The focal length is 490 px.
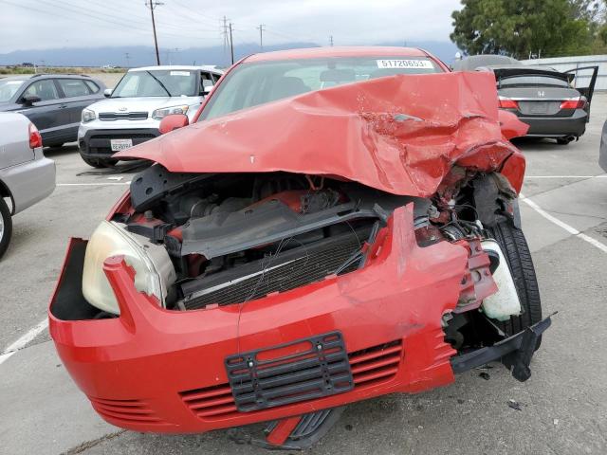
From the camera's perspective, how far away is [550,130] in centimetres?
866

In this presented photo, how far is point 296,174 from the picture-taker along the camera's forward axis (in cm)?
228

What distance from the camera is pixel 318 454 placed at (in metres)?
1.99

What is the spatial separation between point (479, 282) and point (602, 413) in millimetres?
923

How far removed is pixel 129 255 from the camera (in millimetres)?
1832

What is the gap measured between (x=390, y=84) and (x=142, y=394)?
1755mm

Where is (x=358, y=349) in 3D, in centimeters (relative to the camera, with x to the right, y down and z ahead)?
(18, 39, 159)

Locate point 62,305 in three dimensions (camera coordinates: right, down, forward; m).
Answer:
(-0.96, 0.31, 1.94)

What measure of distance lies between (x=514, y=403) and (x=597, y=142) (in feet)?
31.4

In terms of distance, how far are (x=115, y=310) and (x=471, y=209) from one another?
176cm

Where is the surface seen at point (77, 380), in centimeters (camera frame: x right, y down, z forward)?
(-81, 55, 176)

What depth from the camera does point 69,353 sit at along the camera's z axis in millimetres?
1698

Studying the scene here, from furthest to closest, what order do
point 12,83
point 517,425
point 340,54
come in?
point 12,83 > point 340,54 > point 517,425

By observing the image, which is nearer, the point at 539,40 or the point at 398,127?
the point at 398,127

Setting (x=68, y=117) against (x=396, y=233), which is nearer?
(x=396, y=233)

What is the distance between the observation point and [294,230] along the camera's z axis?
6.39 ft

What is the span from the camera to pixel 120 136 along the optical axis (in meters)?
7.85

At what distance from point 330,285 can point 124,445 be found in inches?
48.3

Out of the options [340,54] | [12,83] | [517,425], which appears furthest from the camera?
[12,83]

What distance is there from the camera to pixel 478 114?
2486 millimetres

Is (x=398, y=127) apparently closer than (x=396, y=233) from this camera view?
No

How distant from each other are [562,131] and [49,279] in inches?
331

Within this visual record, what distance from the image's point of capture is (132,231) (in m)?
2.14
